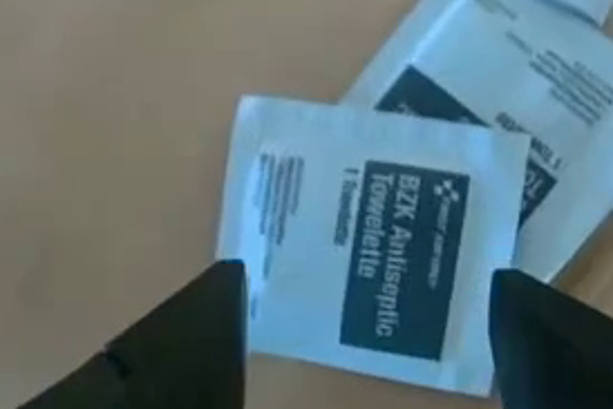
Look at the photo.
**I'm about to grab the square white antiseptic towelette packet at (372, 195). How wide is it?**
Around 5.7 cm across.

